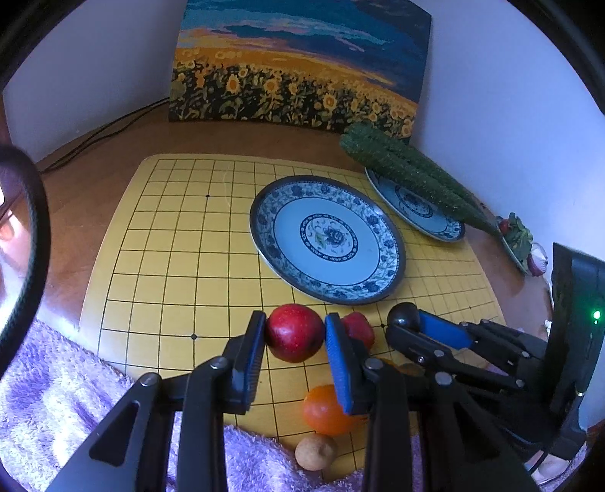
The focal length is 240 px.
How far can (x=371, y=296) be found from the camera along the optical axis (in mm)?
172

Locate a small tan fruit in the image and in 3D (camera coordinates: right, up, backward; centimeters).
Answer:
(315, 451), at (0.8, -10.8, -8.8)

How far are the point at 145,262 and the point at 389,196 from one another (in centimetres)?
28.4

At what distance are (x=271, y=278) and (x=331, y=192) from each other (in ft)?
0.41

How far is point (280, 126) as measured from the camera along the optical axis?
0.36 metres

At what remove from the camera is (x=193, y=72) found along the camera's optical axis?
10.40 inches

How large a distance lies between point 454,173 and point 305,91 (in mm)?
422

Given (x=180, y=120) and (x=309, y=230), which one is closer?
(x=309, y=230)

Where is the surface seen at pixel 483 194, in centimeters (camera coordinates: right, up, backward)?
(47.0, 13.9, -46.4)

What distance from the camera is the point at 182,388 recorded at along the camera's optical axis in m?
0.06

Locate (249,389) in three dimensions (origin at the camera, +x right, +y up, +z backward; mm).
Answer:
(-18, -49, -68)

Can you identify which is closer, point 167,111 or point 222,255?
point 222,255

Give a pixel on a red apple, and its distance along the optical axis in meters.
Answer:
(293, 332), 0.104 meters

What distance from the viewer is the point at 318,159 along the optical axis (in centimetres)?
31.3

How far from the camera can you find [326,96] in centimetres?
35.8

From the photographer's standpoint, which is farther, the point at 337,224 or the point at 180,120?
the point at 180,120

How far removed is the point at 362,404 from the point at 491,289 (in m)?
0.32

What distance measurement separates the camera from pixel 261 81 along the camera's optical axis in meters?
0.31

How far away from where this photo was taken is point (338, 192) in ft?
0.83
